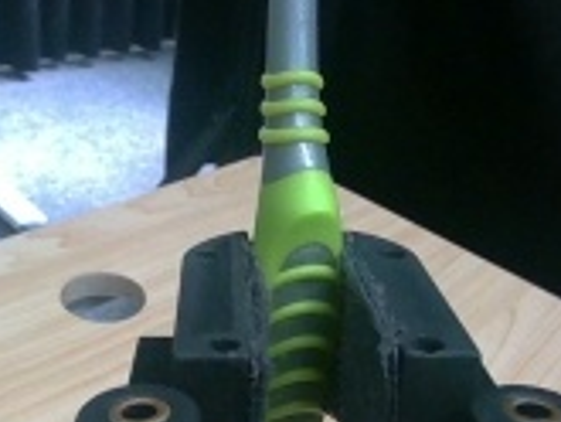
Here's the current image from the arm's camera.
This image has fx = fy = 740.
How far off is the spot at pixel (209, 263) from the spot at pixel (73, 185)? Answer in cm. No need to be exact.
The vector from the spot at pixel (73, 185) to the spot at pixel (209, 263) has a length of 167 centimeters.
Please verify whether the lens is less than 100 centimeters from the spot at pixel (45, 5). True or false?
False
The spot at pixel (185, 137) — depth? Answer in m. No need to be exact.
The camera sees the spot at pixel (185, 137) at a depth of 1.66 meters.
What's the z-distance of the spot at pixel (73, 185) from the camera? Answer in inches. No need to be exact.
The camera sees the spot at pixel (73, 185) at a depth of 67 inches.
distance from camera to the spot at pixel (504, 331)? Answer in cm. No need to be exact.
Looking through the camera, the spot at pixel (504, 331) is about 47 centimeters away.
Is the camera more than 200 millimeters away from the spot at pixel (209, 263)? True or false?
False
